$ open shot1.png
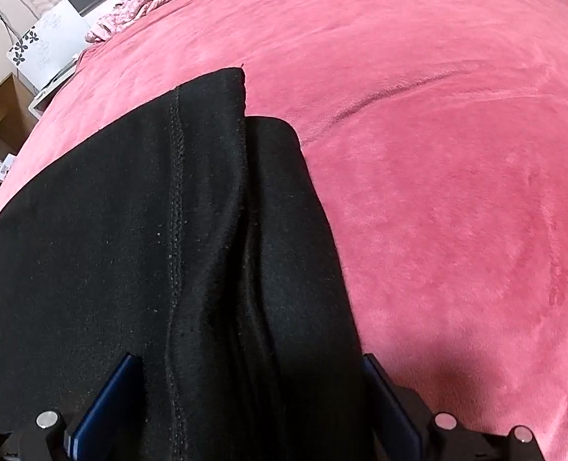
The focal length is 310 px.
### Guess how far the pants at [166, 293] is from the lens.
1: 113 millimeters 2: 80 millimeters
1

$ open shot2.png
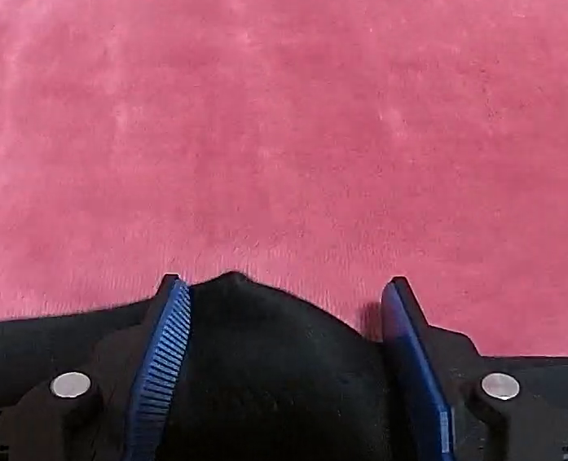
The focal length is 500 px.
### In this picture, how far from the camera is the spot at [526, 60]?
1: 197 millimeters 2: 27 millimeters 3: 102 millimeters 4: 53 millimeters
1

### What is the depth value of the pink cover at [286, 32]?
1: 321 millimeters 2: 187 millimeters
2

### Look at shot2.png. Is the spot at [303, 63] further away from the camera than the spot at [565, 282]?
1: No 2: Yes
2

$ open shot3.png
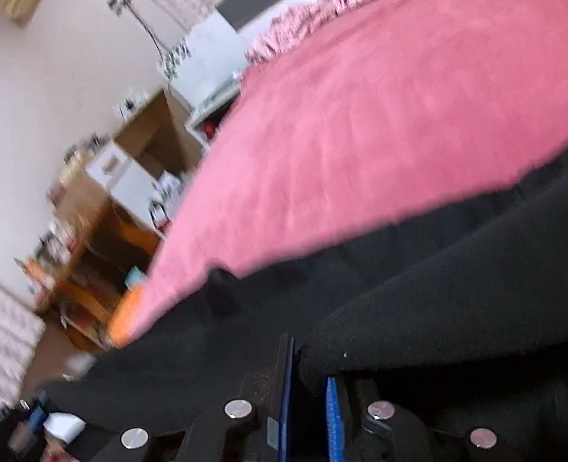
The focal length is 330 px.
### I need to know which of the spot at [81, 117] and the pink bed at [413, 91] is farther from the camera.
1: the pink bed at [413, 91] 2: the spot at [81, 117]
2

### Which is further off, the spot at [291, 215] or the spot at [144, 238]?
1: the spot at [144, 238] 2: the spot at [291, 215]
1

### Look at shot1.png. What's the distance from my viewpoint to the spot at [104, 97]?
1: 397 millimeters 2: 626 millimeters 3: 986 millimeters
1

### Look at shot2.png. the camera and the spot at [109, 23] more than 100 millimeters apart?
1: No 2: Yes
2

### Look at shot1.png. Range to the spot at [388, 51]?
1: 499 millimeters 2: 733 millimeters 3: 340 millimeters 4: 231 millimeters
4

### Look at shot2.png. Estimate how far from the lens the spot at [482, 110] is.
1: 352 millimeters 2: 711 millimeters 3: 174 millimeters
3

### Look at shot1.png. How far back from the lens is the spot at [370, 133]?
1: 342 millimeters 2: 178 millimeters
2

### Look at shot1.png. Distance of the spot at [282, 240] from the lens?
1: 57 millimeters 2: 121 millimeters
2

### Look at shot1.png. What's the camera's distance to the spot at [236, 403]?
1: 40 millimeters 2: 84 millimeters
2

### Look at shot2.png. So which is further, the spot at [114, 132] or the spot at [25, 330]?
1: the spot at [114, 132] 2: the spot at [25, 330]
1

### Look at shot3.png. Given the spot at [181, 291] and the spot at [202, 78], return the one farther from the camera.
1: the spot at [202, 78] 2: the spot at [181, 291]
1

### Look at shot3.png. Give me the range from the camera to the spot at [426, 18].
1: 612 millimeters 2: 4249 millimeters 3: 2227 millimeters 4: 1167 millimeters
1

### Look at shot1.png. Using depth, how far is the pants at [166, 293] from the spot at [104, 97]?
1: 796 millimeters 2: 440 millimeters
2

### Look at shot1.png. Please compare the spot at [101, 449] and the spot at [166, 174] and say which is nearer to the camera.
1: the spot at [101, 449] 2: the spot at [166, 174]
1

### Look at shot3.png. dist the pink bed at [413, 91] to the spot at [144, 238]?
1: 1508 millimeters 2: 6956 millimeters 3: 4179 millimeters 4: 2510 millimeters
1

